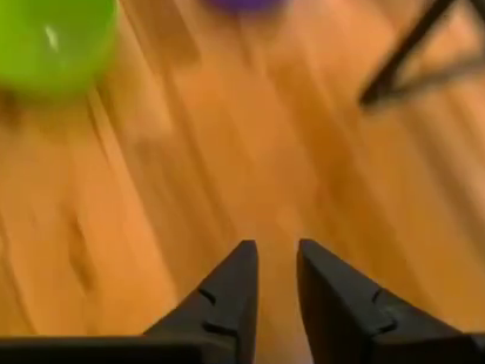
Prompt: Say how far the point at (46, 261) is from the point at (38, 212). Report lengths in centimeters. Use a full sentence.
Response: Taking depth into account, the point at (46, 261) and the point at (38, 212) are 3.5 centimeters apart.

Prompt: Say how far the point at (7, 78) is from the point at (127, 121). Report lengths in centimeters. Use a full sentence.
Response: Taking depth into account, the point at (7, 78) and the point at (127, 121) are 8.1 centimeters apart.

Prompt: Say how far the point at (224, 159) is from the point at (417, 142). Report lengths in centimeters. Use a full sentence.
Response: Taking depth into account, the point at (224, 159) and the point at (417, 142) are 16.2 centimeters apart.

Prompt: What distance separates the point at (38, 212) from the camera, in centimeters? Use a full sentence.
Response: The z-distance from the camera to the point at (38, 212) is 25.7 centimeters.

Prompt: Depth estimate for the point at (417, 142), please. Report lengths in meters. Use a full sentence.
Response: From the lens, the point at (417, 142) is about 0.315 meters away.

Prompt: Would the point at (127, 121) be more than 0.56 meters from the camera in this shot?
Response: no

